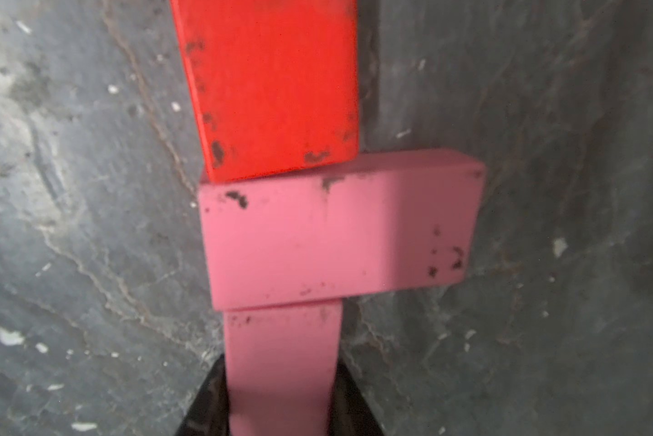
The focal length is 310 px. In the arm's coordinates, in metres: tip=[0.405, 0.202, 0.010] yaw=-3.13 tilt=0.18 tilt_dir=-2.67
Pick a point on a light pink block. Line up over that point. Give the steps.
Light pink block: pixel (282, 342)
Going straight down, the gripper lands at: (284, 374)
Error right in the image ≈ -0.004 m
Error up in the image ≈ 0.027 m
Image right, in the arm's axes = (cos(yaw), sin(yaw)) = (cos(-3.13), sin(-3.13)) = (-1.000, -0.012)
Image up, in the arm's axes = (-sin(yaw), cos(yaw)) = (0.012, -1.000)
Move = error right * image right + error up * image up = -0.004 * (-1.000, -0.012) + 0.027 * (0.012, -1.000) = (0.004, -0.027) m
Target = tip + move = (0.405, 0.202) + (0.004, -0.027) = (0.409, 0.175) m
Distance to move = sqrt(0.004^2 + (-0.027)^2) = 0.027 m
Lined up before the move (within 0.02 m)? 0.027 >= 0.02, so no
